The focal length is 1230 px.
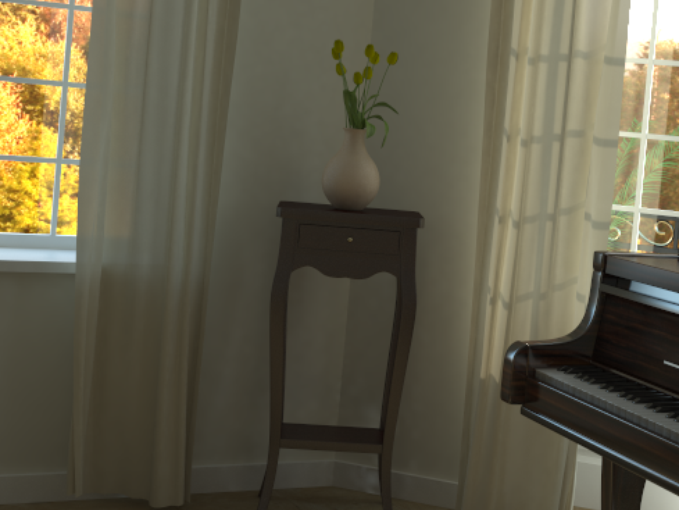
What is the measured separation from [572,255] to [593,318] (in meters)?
1.20

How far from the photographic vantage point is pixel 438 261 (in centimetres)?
474

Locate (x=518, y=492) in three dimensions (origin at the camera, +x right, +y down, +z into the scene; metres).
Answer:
(0.66, 0.87, 4.55)

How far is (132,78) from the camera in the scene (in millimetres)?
4348

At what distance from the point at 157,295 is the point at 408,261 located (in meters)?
0.89

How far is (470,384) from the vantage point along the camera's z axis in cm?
455

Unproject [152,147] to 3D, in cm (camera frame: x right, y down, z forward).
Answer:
(-65, -38, 438)

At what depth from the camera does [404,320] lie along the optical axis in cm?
439

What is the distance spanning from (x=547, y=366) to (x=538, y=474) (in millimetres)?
1414

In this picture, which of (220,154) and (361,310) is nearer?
(220,154)

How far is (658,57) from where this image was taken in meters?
4.63

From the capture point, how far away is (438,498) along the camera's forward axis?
4787 mm

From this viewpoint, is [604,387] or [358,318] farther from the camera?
[358,318]

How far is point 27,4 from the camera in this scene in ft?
15.2

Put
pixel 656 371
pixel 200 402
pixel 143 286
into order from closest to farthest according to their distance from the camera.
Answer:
1. pixel 656 371
2. pixel 143 286
3. pixel 200 402

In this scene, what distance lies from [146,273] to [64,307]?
1.08 ft

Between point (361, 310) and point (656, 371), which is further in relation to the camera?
point (361, 310)

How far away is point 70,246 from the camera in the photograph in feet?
15.8

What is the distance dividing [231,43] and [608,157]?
141cm

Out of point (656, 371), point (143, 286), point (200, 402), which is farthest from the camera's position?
point (200, 402)

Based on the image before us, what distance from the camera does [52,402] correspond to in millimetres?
4560

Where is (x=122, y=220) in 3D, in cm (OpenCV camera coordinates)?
(-76, -13, 444)

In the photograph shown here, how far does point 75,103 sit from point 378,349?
1488 mm
